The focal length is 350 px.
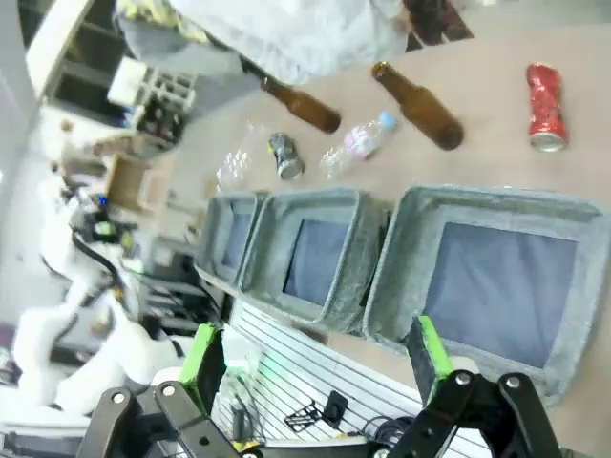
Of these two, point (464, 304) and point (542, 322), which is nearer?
point (542, 322)

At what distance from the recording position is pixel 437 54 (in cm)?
56.3

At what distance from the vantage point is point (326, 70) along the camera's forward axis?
0.967 metres

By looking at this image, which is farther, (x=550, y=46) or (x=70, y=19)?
(x=70, y=19)

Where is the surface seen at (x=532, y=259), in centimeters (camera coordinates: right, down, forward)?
(28.5, 3.0, 37.2)

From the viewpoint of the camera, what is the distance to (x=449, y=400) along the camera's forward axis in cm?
8.6

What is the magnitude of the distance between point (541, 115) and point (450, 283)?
26.6cm

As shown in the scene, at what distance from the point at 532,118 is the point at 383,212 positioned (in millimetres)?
279

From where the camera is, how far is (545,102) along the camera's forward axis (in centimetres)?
35.7

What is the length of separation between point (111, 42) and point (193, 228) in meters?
4.462

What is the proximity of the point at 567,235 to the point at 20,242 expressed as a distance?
20.256 ft

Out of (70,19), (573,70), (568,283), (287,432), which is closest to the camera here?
(568,283)

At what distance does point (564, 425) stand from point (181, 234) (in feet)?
10.375

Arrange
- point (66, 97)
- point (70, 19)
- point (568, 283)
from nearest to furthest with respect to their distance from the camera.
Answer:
point (568, 283) < point (70, 19) < point (66, 97)

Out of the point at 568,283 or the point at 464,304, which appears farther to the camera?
the point at 464,304

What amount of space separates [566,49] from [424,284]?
441mm

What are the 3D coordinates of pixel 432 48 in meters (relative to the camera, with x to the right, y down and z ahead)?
(0.247, -0.365, 0.576)

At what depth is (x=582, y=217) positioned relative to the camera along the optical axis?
305 mm

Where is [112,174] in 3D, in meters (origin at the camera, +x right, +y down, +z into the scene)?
(-1.460, -0.461, 2.307)

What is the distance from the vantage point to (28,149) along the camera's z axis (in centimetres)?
421.0

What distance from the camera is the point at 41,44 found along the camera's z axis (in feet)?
12.121

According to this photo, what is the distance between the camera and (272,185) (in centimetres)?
88.7

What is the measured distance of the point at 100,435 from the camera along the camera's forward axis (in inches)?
2.77
